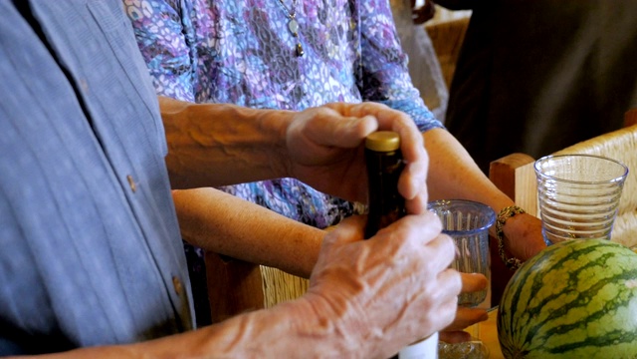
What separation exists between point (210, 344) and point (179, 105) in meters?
0.48

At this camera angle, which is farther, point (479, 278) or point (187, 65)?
point (187, 65)

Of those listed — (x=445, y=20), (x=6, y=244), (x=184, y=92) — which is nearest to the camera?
(x=6, y=244)

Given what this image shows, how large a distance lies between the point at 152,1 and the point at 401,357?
730 mm

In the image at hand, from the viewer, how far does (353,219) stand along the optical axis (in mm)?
791

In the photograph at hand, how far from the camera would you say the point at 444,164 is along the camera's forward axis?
1.41 m

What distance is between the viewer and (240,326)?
0.68 metres

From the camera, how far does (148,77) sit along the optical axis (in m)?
0.91

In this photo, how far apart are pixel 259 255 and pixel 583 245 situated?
56cm

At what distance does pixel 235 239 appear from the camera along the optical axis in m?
1.24

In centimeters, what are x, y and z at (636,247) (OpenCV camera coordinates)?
(58, 12, 134)

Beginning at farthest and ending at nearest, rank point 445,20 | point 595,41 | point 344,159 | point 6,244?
point 445,20, point 595,41, point 344,159, point 6,244

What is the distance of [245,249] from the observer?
1.24 m

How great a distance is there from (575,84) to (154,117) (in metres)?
1.55

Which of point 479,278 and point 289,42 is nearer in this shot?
point 479,278

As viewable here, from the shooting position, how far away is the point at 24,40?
703mm

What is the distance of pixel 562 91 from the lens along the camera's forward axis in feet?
6.88

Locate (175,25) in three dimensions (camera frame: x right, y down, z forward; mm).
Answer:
(-239, -257, 1229)

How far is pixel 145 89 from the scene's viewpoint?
87 centimetres

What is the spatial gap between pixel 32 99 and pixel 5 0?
11 centimetres

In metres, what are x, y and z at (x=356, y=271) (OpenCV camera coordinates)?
(0.04, 0.09, 0.71)

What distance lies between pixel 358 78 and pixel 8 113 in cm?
97

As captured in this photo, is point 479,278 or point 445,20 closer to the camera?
point 479,278
